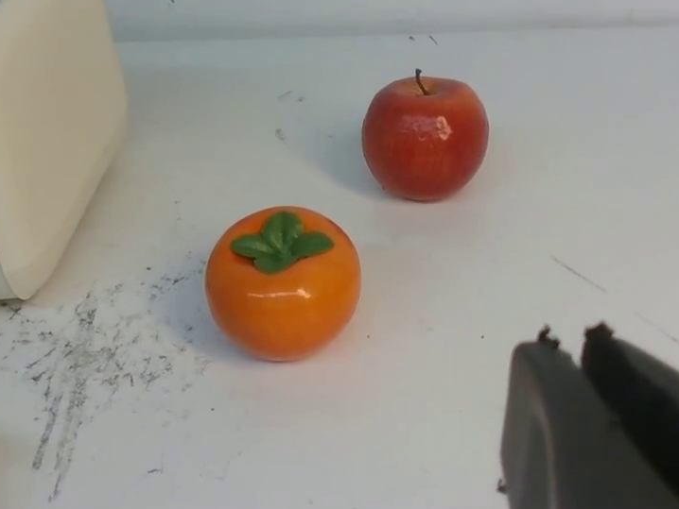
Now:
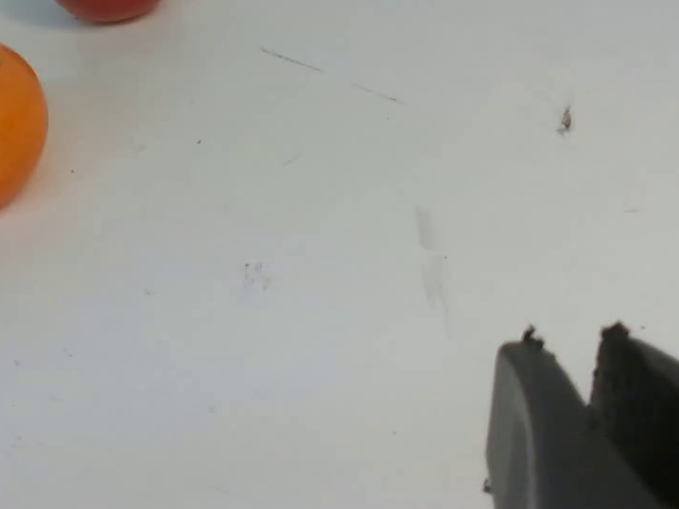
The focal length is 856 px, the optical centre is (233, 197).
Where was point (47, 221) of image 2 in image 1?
[345, 377]
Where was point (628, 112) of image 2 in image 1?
out of view
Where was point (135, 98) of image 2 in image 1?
[430, 279]
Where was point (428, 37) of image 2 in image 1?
out of view
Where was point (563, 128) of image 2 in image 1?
out of view
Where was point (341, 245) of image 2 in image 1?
hidden
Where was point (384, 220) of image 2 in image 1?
hidden
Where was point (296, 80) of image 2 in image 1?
[581, 296]
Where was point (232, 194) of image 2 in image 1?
hidden
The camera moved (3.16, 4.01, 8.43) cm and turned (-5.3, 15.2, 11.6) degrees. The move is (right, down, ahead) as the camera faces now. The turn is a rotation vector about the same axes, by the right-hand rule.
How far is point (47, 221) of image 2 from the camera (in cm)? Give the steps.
In image 1: (345, 377)
Lens distortion: small
With the camera's turn undone = (345, 377) rotated by (5.3, -15.2, -11.6) degrees = (143, 292)
Shift in x = 143 - 47 = 96 px
Pixels from centre = 143 - 233 = -90 px
Depth = (focal length × move right - pixels from centre × move ahead) / shift = (856 × 3.16 - (-90) × 8.43) / 96 = (2704.96 - (-758.7)) / 96 = 3463.66 / 96 = 36.1 cm
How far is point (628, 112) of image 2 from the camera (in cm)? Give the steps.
In image 1: out of view, so can't triangulate
Depth by eye ≈ 36.5 cm
